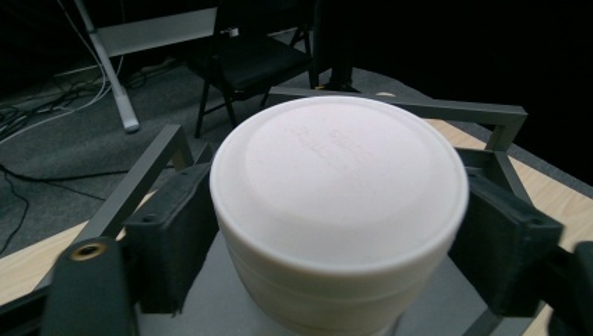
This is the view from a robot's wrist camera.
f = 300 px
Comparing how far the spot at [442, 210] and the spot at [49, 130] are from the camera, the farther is the spot at [49, 130].
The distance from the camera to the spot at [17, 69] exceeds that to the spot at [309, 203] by 189.7 cm.
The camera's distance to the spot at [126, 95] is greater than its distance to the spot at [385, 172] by 204.5 cm.
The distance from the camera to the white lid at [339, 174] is 7.7 cm.
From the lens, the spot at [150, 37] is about 206.4 cm away.
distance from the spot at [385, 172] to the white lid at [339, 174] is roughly 1.2 cm
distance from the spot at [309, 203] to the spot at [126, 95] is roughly 243.1 cm
